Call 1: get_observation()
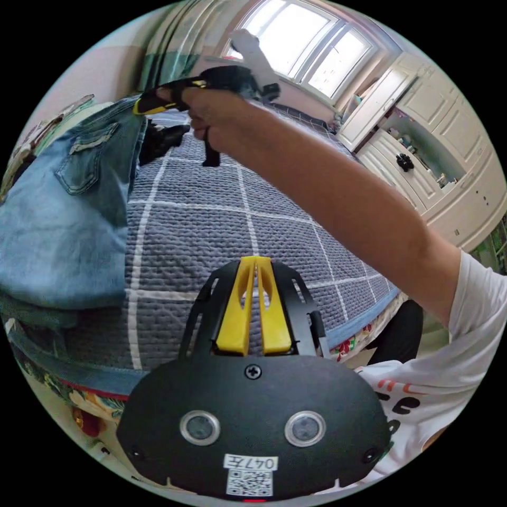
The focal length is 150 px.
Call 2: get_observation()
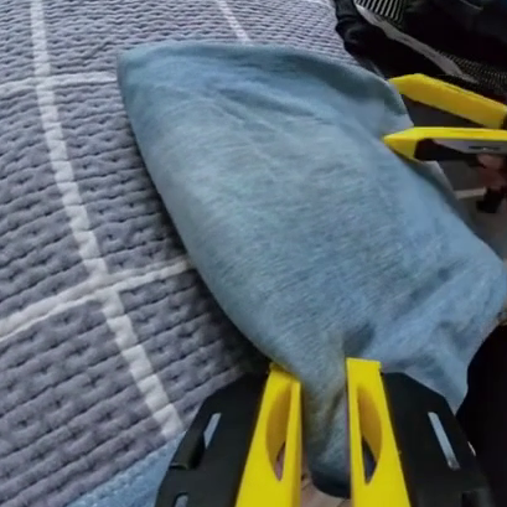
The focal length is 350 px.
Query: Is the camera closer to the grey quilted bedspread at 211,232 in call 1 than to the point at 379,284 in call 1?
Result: Yes
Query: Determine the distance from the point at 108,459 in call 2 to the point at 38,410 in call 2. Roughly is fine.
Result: 4 cm
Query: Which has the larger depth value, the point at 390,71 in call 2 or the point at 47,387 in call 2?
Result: The point at 390,71 in call 2
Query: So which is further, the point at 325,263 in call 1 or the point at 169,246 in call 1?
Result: The point at 325,263 in call 1
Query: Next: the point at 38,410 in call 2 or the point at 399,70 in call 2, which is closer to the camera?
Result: The point at 38,410 in call 2
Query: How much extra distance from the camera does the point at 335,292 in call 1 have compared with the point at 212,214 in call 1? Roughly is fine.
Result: 4 cm
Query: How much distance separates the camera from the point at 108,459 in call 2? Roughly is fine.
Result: 13 cm
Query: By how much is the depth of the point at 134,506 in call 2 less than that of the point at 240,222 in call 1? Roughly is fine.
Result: 13 cm
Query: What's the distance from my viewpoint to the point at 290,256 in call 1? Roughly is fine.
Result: 27 cm
